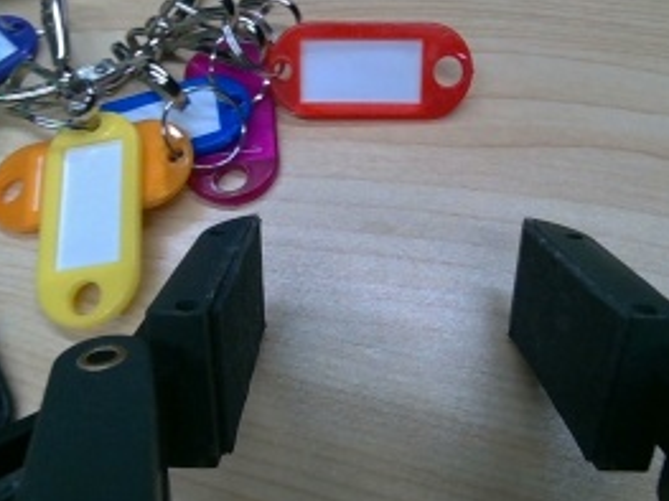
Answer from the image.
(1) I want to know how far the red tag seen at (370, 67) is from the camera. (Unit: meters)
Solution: 0.129
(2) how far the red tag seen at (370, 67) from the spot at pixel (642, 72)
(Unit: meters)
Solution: 0.071
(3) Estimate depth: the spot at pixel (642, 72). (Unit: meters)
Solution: 0.139
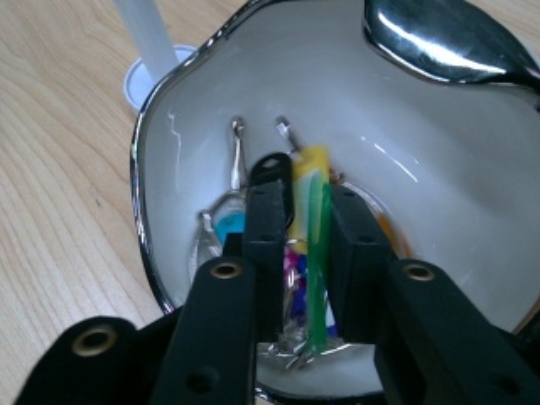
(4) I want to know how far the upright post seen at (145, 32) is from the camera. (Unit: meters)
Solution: 0.190
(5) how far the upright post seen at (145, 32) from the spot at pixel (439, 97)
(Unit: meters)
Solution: 0.148
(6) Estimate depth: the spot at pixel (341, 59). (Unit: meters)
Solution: 0.141
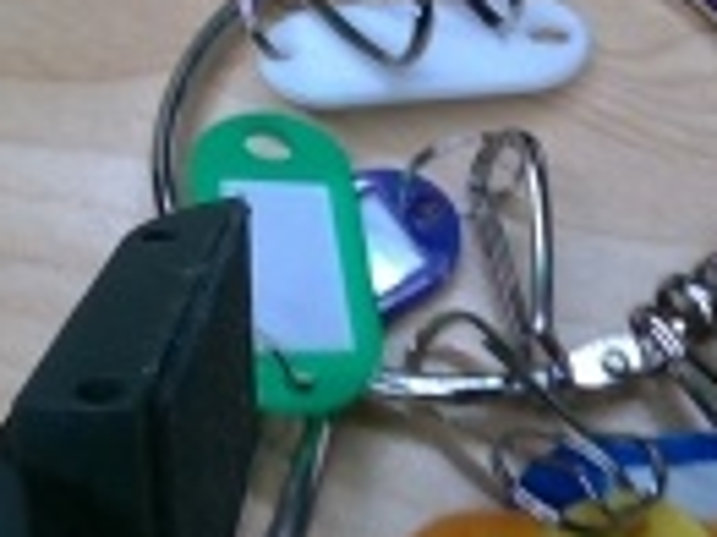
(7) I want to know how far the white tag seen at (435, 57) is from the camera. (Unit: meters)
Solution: 0.169
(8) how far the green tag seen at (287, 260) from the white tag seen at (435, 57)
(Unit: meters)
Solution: 0.040
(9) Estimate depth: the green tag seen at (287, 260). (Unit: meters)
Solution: 0.151
